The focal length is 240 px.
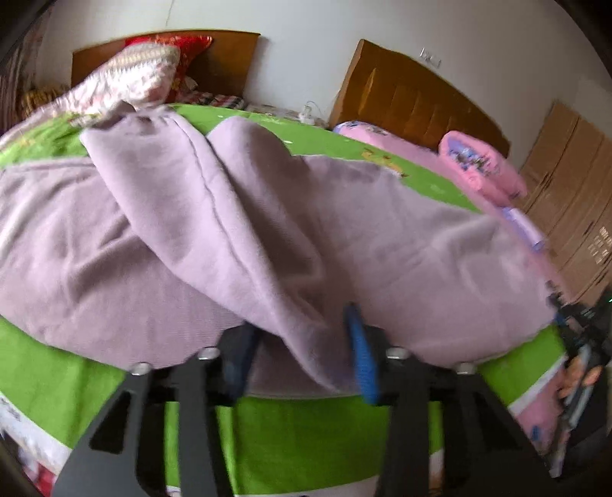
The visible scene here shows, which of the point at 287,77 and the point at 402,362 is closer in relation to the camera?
the point at 402,362

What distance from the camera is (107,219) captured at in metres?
0.123

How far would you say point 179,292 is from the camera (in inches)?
4.37

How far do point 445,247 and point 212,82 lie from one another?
5.103 ft

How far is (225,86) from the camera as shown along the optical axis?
115.6 centimetres

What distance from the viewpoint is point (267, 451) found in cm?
8.4

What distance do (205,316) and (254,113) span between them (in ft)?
1.518

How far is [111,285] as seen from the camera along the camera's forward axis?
98 millimetres

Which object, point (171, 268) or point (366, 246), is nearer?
point (171, 268)

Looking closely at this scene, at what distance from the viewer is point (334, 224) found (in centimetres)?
19.3

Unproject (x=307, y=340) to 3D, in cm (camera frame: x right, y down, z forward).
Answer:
(0.1, 3.6, 9.2)

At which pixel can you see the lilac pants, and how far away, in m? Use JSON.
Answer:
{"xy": [237, 214], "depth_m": 0.115}

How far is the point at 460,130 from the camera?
1.396 metres

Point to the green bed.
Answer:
(306,444)

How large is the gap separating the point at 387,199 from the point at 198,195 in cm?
19.7

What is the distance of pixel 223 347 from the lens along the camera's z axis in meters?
0.078

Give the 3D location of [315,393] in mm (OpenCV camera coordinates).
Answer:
(6, 74, 107)

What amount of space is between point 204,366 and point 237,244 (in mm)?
58

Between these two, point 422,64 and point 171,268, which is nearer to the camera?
point 171,268
